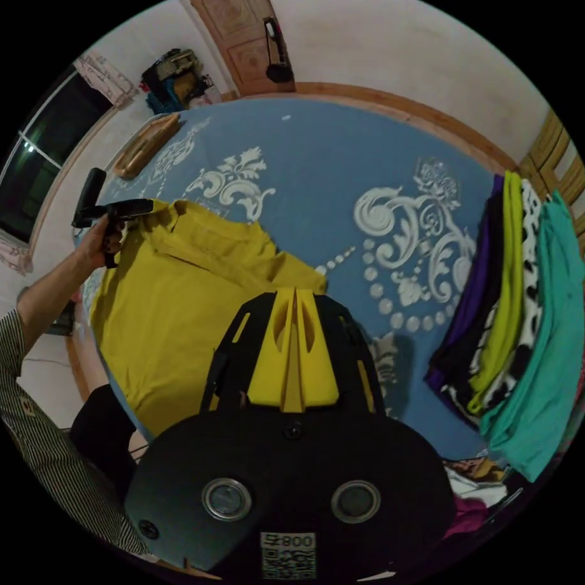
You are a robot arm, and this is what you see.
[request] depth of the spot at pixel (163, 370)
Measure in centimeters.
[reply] 31.6
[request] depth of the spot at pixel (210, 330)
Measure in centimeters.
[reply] 30.9
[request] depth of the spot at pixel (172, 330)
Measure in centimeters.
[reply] 33.0
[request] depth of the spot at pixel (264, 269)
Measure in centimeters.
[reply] 30.6
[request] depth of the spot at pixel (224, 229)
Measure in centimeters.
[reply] 35.6
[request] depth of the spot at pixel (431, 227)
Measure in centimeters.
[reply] 27.5
